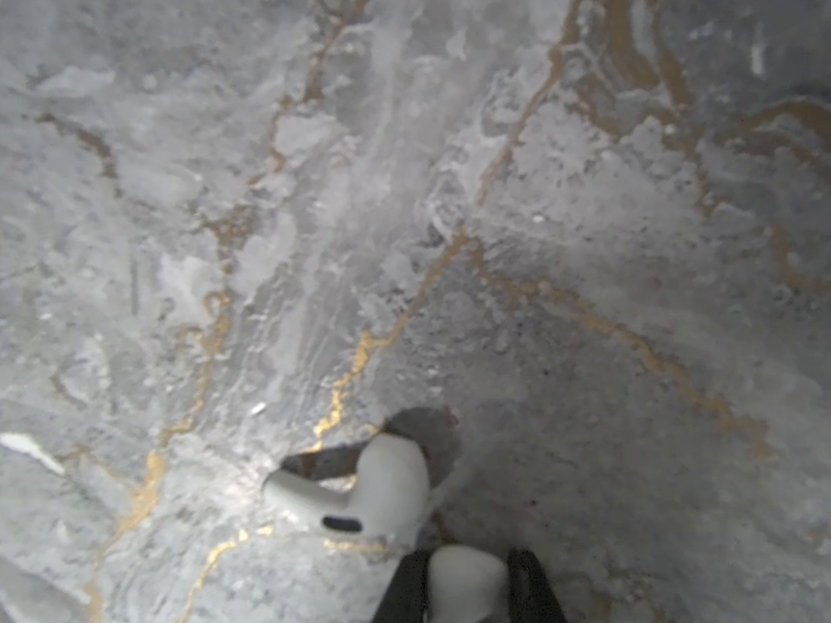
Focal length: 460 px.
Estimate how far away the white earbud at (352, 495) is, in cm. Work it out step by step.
True span: about 2.5 cm
Endpoints: (297, 515), (427, 469)
Span in pixels = sqrt((427 - 297)^2 + (515 - 469)^2) = 138 px
Depth = focal length * true span / span in pixels = 460 * 2.5 / 138 = 8.3 cm
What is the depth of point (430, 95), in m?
0.09
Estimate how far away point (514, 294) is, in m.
0.09
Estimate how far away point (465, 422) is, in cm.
9.3
